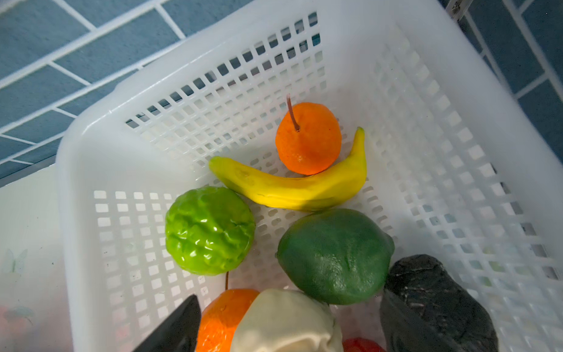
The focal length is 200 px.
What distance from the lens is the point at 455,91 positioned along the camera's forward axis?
0.111m

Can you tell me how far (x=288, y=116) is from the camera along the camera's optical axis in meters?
0.182

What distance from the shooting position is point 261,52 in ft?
0.526

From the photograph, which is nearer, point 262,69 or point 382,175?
point 262,69

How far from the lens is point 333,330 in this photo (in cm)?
11.5

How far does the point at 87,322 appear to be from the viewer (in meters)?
0.124

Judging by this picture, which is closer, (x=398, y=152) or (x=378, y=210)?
(x=398, y=152)

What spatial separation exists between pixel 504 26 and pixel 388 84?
0.616 ft

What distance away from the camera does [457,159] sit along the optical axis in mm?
122

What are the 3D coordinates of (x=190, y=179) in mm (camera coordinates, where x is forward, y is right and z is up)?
(231, -101, -4)

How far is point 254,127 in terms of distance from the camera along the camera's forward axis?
0.693ft

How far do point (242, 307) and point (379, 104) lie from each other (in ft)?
0.608

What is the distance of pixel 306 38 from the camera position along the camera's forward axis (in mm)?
158

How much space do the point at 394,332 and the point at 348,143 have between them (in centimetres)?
16.0

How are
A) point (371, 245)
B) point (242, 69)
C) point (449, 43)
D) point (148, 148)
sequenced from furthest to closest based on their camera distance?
1. point (148, 148)
2. point (242, 69)
3. point (371, 245)
4. point (449, 43)

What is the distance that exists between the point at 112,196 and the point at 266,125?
0.143 m

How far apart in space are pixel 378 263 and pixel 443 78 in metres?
0.113

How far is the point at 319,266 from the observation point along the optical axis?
139 mm

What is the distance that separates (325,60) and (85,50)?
0.761 feet

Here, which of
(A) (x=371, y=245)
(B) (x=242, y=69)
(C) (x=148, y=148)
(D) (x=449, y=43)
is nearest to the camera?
(D) (x=449, y=43)

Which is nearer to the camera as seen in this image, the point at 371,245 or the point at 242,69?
the point at 371,245

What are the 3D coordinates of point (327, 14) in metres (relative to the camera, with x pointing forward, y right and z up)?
(0.147, 0.032, 0.105)

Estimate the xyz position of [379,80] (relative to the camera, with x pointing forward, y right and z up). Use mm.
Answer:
(162, 77, 70)
